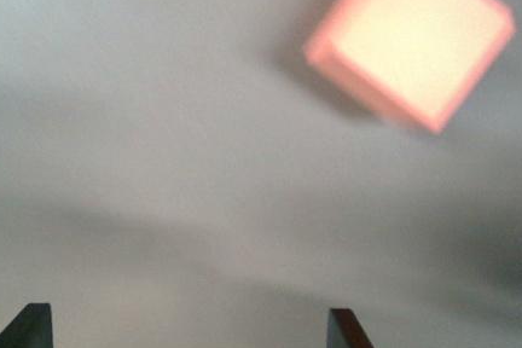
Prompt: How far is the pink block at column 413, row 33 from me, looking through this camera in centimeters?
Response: It's roughly 20.4 cm from the lens.

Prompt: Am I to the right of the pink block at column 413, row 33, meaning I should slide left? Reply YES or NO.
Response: NO.

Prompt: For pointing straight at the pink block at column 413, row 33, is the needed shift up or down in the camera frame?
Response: It's up.

